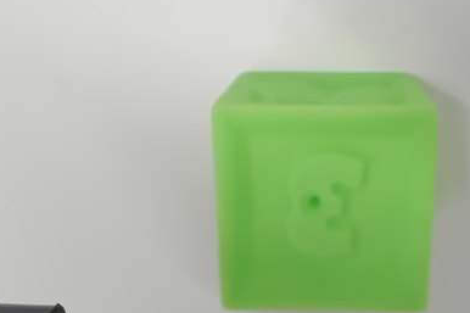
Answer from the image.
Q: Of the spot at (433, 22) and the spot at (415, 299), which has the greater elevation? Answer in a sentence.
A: Of the spot at (433, 22) and the spot at (415, 299), the spot at (415, 299) is higher.
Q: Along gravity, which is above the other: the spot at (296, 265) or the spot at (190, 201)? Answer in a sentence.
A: The one that's higher is the spot at (296, 265).
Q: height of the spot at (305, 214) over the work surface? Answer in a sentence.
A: Measured up from the work surface, the spot at (305, 214) is at 50 mm.
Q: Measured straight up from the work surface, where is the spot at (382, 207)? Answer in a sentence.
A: The spot at (382, 207) is 49 mm above the work surface.
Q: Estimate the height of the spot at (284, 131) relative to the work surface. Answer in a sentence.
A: Measured up from the work surface, the spot at (284, 131) is at 51 mm.
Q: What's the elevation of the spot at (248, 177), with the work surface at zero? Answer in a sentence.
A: Relative to the work surface, the height of the spot at (248, 177) is 50 mm.
